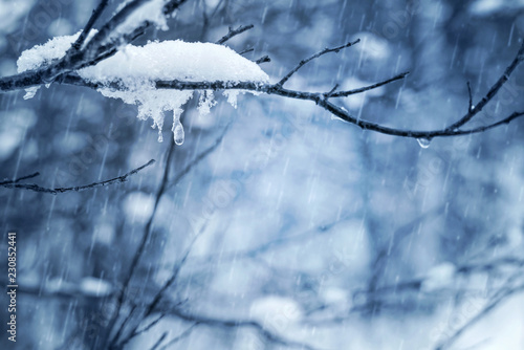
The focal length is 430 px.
**Question:** Using depth, how far is the ice crust on branch at x=151, y=70 from the thin twig at x=142, y=242, in mm? Answer in JSON.
**Answer:** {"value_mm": 314}

**Question:** quick check: the icicle at x=177, y=129 or the thin twig at x=142, y=242 closer to cam? Answer in JSON.
**Answer:** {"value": "icicle"}

**Question:** Where along the depth axis is the tree branch at x=314, y=57, counting from the camera, in mm? Answer in JSON.
**Answer:** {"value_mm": 281}

**Question:** What's the distance to the ice crust on branch at x=151, y=70 from the camera position, in mm? Answer in JSON.
**Answer:** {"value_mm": 264}

**Question:** Say the depth of pixel x=105, y=78. Measure in mm. Answer in JSON.
**Answer:** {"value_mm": 257}

**Question:** Give the depth of pixel x=152, y=107 relative to the camera. Measure in mm. Answer in JSON.
**Answer:** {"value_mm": 293}

